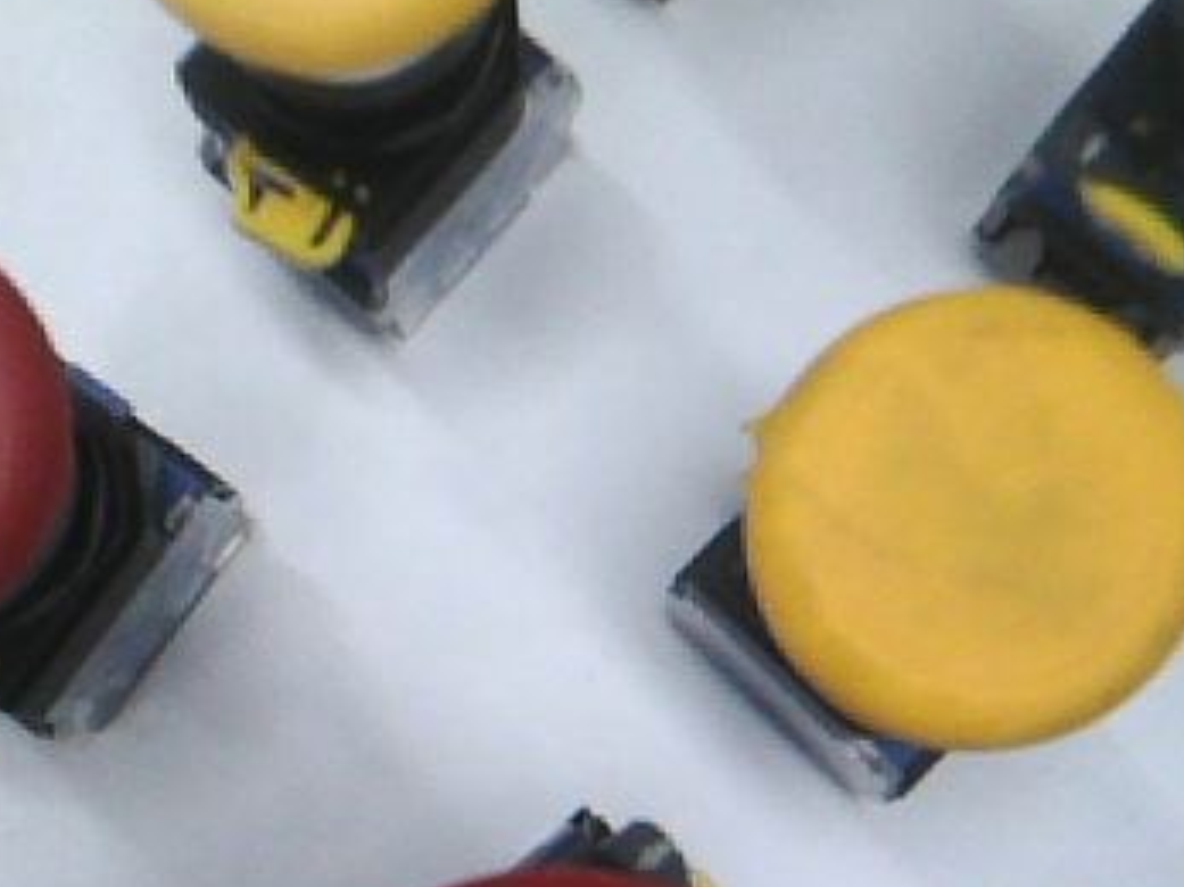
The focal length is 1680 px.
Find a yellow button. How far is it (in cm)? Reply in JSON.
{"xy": [980, 475], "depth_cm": 13.7}
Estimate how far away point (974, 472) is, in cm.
13.7
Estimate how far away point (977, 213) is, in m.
0.215
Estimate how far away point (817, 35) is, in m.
0.217
